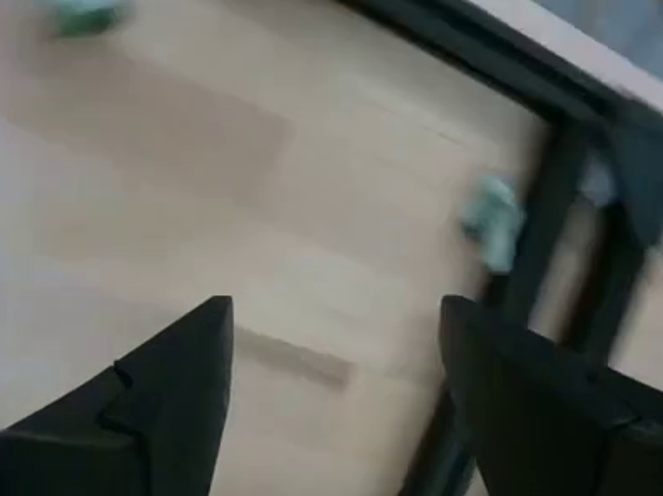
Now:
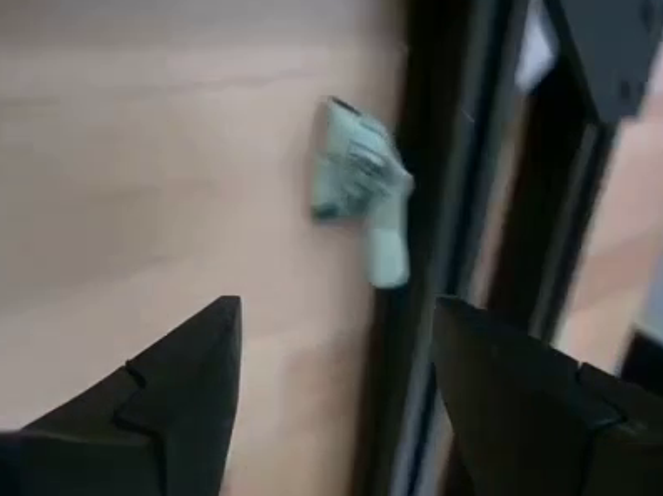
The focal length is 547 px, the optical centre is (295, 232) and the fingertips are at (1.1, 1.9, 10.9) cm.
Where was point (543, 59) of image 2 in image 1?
[609, 194]
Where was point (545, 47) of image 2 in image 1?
[610, 188]
